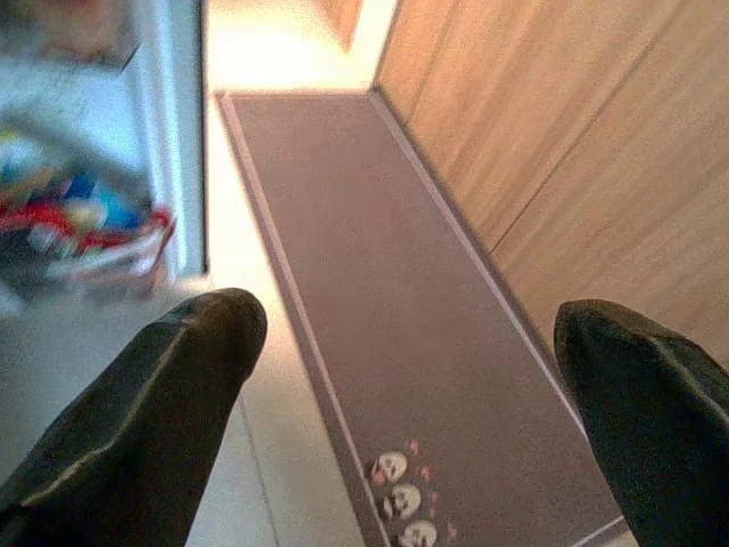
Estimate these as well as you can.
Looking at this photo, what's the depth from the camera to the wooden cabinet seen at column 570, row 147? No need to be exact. About 33 inches.
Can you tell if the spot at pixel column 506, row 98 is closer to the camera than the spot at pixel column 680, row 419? No.
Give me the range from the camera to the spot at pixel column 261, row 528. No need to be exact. About 28 inches.
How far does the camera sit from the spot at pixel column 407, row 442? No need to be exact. About 32 inches.
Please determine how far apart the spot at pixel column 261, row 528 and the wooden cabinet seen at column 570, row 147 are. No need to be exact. About 32 inches.
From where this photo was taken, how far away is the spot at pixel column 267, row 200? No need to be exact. About 41 inches.
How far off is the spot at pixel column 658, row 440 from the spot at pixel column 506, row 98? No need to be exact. About 39 inches.
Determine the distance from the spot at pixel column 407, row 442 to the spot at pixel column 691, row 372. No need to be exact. About 31 inches.
